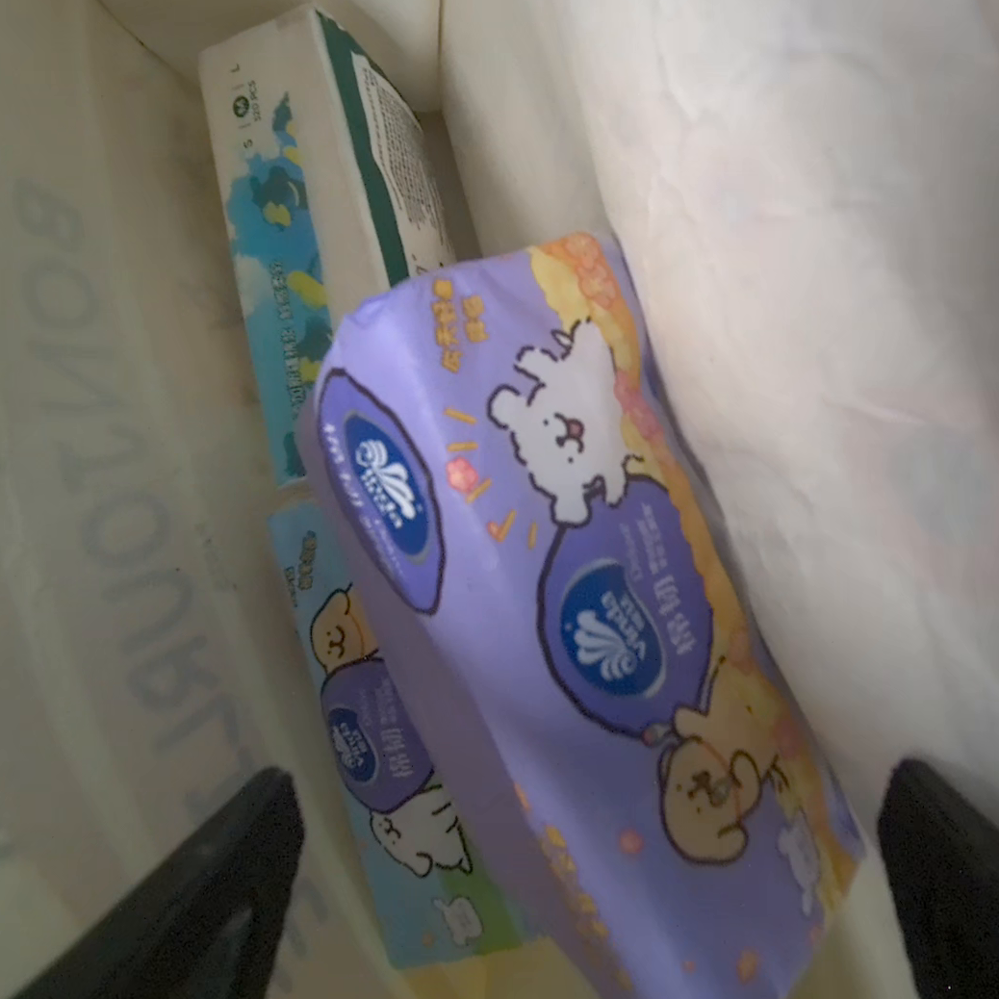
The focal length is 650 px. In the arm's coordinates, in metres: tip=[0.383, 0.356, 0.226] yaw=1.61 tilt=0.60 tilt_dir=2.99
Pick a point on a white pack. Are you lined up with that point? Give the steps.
White pack: at (321, 228)
Going straight down, the gripper lands at: (598, 818)
Offset right in the image ~ -0.067 m
Offset up in the image ~ 0.122 m
Image right, in the arm's axes = (cos(yaw), sin(yaw)) = (cos(1.61), sin(1.61)) = (-0.039, 0.999)
Image up, in the arm's axes = (-sin(yaw), cos(yaw)) = (-0.999, -0.039)
Move = offset right * image right + offset up * image up = -0.067 * (-0.039, 0.999) + 0.122 * (-0.999, -0.039) = (-0.119, -0.072) m
Target = tip + move = (0.383, 0.356) + (-0.119, -0.072) = (0.264, 0.284) m
Distance to move = sqrt((-0.119)**2 + (-0.072)**2) = 0.139 m
Lined up (within 0.02 m)? 0.139 >= 0.02, so no
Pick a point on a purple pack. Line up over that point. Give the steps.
Purple pack: at (581, 599)
Going straight down, the gripper lands at: (598, 818)
Offset right in the image ~ -0.003 m
Offset up in the image ~ 0.031 m
Image right, in the arm's axes = (cos(yaw), sin(yaw)) = (cos(1.61), sin(1.61)) = (-0.039, 0.999)
Image up, in the arm's axes = (-sin(yaw), cos(yaw)) = (-0.999, -0.039)
Move = offset right * image right + offset up * image up = -0.003 * (-0.039, 0.999) + 0.031 * (-0.999, -0.039) = (-0.031, -0.004) m
Target = tip + move = (0.383, 0.356) + (-0.031, -0.004) = (0.352, 0.352) m
Distance to move = sqrt((-0.031)**2 + (-0.004)**2) = 0.031 m
Lined up before moving (within 0.02 m)? 0.031 >= 0.02, so no
